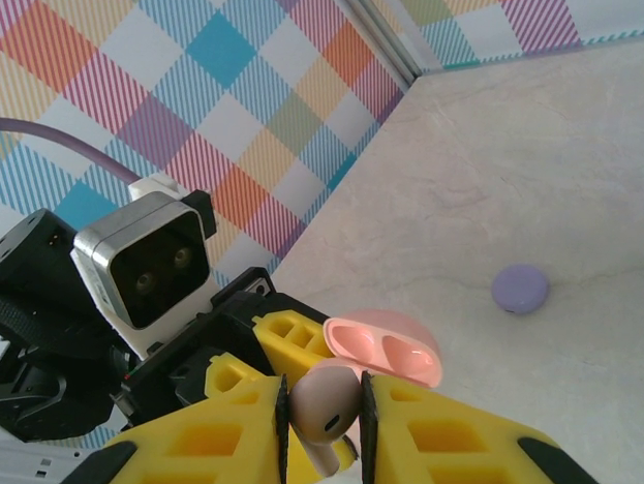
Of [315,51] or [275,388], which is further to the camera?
[315,51]

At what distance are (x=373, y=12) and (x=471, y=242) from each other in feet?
1.716

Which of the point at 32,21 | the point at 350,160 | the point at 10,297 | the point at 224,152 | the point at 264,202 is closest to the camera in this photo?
the point at 10,297

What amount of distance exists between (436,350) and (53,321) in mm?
202

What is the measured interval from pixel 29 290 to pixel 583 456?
37.4 cm

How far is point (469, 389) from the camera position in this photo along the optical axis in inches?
14.71

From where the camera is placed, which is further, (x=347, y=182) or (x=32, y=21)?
(x=347, y=182)

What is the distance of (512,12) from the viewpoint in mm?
585

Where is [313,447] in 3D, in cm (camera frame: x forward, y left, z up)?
(9.3, 0.2, -4.7)

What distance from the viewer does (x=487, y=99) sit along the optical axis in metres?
0.605

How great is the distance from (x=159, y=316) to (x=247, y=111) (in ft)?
1.998

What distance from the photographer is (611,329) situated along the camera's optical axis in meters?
0.324

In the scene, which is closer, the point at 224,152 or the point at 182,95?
the point at 182,95

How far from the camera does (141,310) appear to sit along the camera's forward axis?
15.7cm

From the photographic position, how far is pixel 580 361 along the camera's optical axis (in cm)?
32.6

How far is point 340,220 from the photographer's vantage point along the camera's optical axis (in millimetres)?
689

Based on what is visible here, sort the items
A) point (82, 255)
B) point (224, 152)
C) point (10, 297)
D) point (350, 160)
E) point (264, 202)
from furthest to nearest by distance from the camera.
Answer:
point (350, 160) → point (264, 202) → point (224, 152) → point (10, 297) → point (82, 255)

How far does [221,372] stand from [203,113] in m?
0.604

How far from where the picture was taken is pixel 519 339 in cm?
36.9

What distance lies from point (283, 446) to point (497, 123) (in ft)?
1.890

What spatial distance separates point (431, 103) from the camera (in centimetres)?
70.5

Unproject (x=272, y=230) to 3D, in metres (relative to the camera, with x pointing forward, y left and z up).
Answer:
(0.790, 0.096, 0.023)

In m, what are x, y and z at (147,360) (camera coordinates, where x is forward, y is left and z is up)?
(0.175, 0.076, -0.052)
